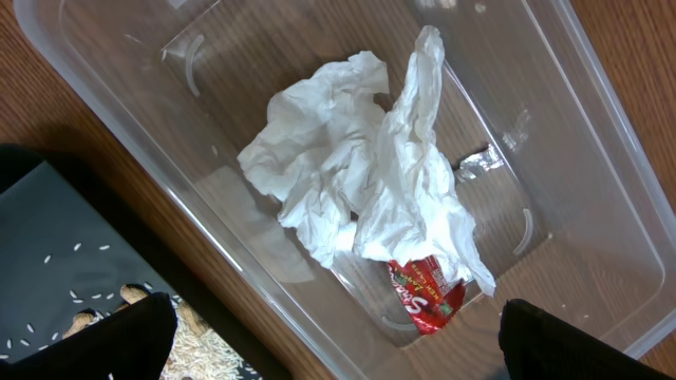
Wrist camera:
(1) Which side would I find the red-and-white wrapper seen at (429, 298) on relative to my fingers, left or right?
Solution: right
(2) Lateral offset, tool tip to the crumpled white napkins seen at (359, 201)?
Solution: 1.2 centimeters to the right
(3) How far forward until the jaws are level with the red-and-white wrapper seen at (429, 298)?
Solution: ~9.6 centimeters
